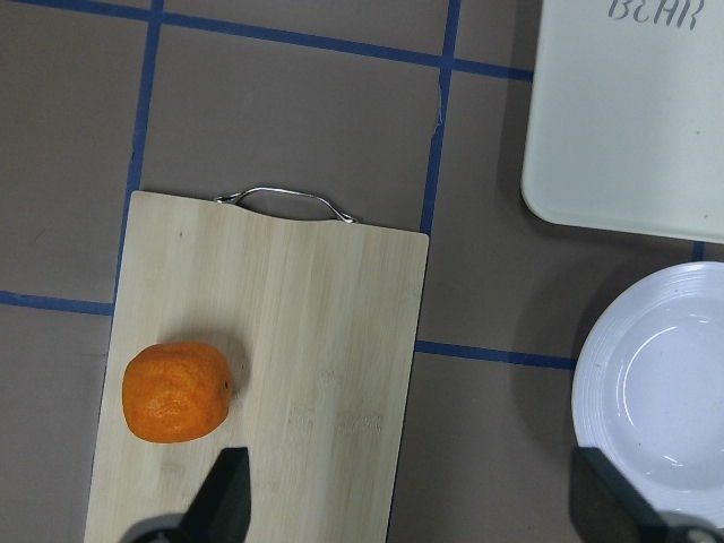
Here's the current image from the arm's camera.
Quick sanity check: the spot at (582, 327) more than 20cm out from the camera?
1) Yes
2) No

1)

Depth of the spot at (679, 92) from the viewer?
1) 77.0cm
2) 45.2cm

2)

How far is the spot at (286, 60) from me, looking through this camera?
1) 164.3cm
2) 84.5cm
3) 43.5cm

3)

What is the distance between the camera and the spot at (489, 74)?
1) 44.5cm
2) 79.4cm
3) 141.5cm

1)

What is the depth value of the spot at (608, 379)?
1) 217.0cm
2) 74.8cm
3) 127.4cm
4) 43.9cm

4)

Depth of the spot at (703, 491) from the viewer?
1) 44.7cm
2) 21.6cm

1)

